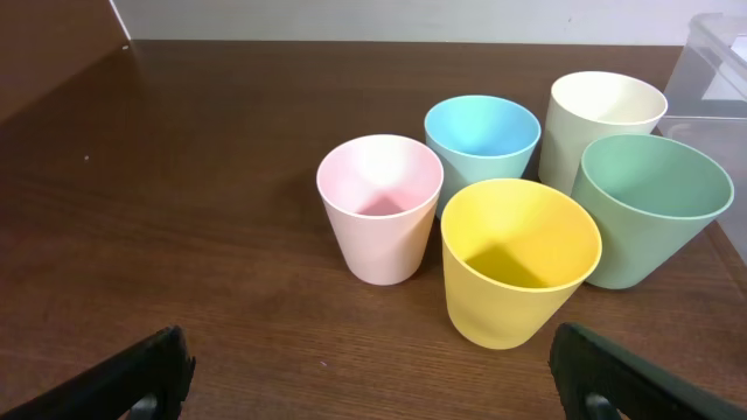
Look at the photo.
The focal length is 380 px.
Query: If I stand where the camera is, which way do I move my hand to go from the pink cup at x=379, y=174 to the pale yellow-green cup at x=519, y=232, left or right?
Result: right
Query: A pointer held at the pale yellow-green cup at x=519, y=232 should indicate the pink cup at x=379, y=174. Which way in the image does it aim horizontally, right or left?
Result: left
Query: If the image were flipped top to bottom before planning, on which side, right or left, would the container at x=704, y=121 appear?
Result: right
